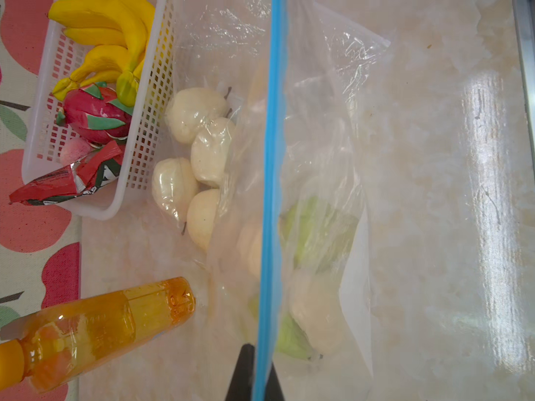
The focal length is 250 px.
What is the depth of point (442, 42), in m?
0.28
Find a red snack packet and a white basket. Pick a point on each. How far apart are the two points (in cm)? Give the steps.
Red snack packet: at (81, 178), depth ≈ 32.3 cm
White basket: at (64, 54), depth ≈ 44.0 cm
Offset across the image ≈ 25.1 cm
Depth offset = 44.0 - 32.3 = 11.7 cm
Distance = √(offset across the image² + depth offset²) = √(25.1² + 11.7²) = 27.7 cm
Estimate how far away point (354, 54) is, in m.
0.31
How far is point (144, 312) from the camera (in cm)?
30.8
